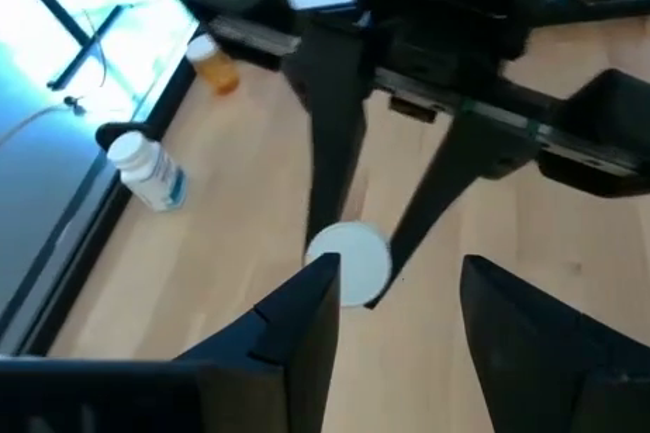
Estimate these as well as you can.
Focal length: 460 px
Operator: If a sheet slid horizontally across the camera's lens and covered the round cap located at (349, 238) before the white cap located at (199, 52), which side did it come in from, left or right?
Robot: Right.
Operator: So that the arms' paths don't cross, which object should the left-hand arm in the image handle, the round cap located at (349, 238) or the white cap located at (199, 52)?
Robot: The white cap.
